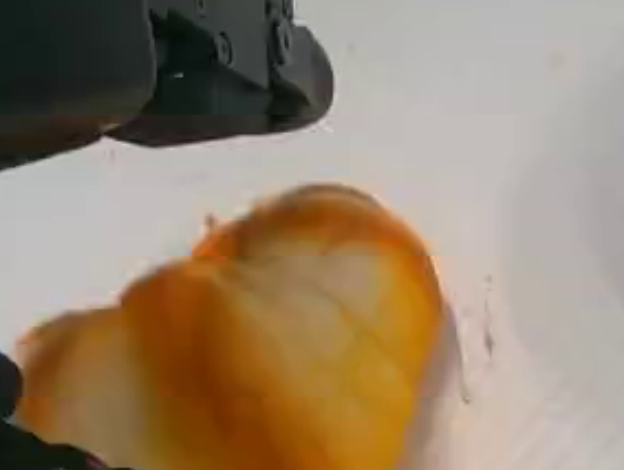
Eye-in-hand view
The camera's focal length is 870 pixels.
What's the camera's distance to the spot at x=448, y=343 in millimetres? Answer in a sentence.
The spot at x=448, y=343 has a depth from the camera of 213 mm.
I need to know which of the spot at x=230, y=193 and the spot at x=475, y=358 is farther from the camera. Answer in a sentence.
Between the spot at x=230, y=193 and the spot at x=475, y=358, the more distant from the lens is the spot at x=230, y=193.
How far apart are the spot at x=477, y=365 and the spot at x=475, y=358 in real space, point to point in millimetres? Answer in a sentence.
Measured in 3D, the distance from the spot at x=477, y=365 to the spot at x=475, y=358 is 2 mm.
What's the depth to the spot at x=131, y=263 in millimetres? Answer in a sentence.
Relative to the camera, the spot at x=131, y=263 sits at a depth of 290 mm.
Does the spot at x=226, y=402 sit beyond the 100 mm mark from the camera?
Yes.
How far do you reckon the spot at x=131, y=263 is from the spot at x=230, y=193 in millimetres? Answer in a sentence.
The real-world distance between the spot at x=131, y=263 and the spot at x=230, y=193 is approximately 42 mm.
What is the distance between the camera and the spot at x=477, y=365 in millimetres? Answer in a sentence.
From the viewpoint of this photo, the spot at x=477, y=365 is 205 mm away.
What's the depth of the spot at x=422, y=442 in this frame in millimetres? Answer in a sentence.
Seen from the camera, the spot at x=422, y=442 lies at a depth of 192 mm.
